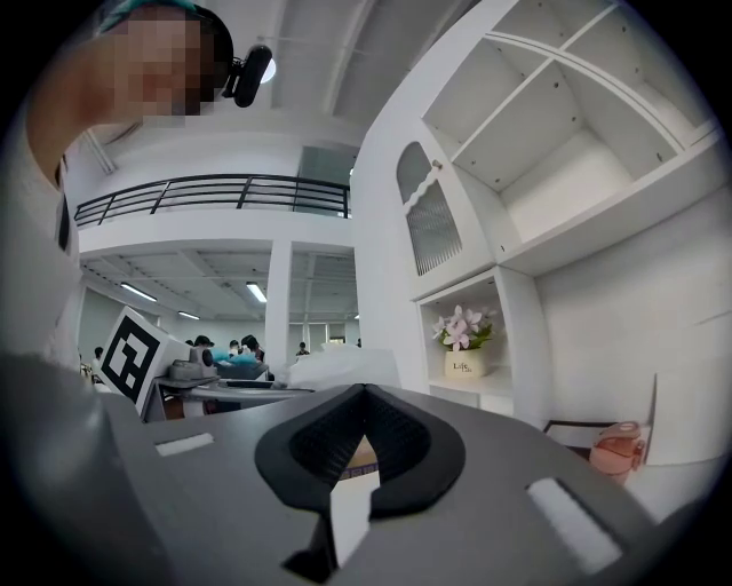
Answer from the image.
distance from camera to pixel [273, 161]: 2.52 m
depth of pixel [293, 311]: 4.28 m
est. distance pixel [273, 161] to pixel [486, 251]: 3.80 m
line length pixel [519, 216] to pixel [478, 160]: 0.22 m
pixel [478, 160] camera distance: 0.37 m
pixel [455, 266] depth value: 0.38 m
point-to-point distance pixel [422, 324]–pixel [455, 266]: 0.21 m
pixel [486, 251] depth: 0.30 m
